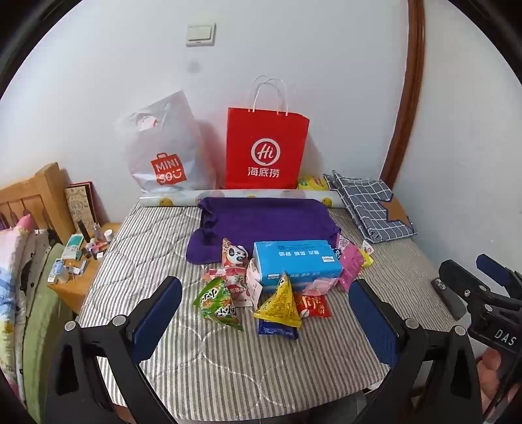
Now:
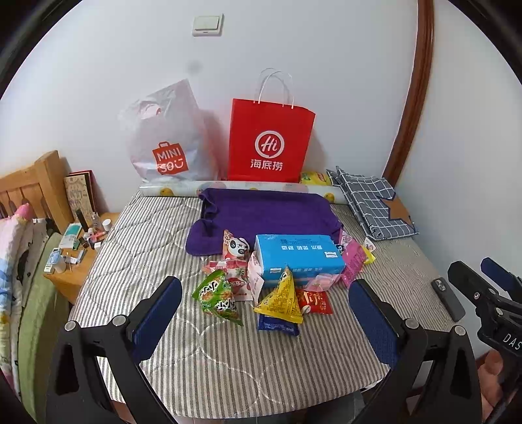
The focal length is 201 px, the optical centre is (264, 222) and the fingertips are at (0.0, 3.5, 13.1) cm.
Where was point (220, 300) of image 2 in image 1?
[220, 306]
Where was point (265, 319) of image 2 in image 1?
[265, 324]
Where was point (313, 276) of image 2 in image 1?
[310, 280]
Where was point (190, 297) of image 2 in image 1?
[191, 305]
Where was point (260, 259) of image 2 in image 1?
[258, 265]
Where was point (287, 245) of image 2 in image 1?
[285, 251]
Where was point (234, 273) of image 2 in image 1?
[234, 280]
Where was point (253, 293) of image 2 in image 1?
[252, 299]
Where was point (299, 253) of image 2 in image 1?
[296, 259]
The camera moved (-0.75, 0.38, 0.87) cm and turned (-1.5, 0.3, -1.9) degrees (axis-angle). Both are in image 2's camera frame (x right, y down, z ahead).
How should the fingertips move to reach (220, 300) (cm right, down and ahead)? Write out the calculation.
Match in image 1: (220, 306)
Lens distortion: small
Without the rotation = (220, 306) rotated by (1.5, -0.3, 1.9) degrees = (217, 298)
Disparity in x = 217 − 220 = -3 px, too small to triangulate
Estimated depth ≈ 26.4 cm
Right of the camera ≈ -6.3 cm
Down from the camera ≈ 11.0 cm
Offset = (right, down, depth) − fingertips = (-6.3, 11.0, 26.4) − (0.0, 3.5, 13.1) = (-6.3, 7.5, 13.3) cm
Is that point where the fingertips would close? no
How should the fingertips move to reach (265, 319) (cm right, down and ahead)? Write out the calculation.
Match in image 1: (265, 324)
Lens distortion: small
Without the rotation = (265, 324) rotated by (1.5, -0.3, 1.9) degrees = (261, 317)
Disparity in x = 261 − 265 = -4 px, too small to triangulate
Estimated depth ≈ 27.2 cm
Right of the camera ≈ 0.1 cm
Down from the camera ≈ 14.4 cm
Offset = (right, down, depth) − fingertips = (0.1, 14.4, 27.2) − (0.0, 3.5, 13.1) = (0.1, 10.9, 14.1) cm
Is that point where the fingertips would close? no
